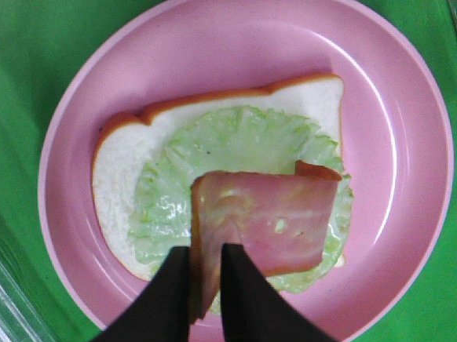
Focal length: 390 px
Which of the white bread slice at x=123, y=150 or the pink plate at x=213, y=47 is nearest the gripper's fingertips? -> The white bread slice.
